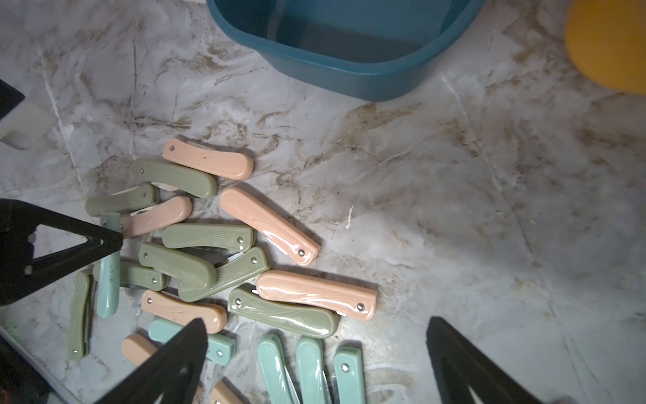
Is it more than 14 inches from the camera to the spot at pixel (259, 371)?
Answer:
no
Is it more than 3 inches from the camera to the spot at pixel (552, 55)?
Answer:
yes
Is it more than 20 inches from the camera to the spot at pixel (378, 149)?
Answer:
no
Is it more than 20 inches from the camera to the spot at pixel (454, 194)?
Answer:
no
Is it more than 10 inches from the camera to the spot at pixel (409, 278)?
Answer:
no
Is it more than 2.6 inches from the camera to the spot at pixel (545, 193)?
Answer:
yes
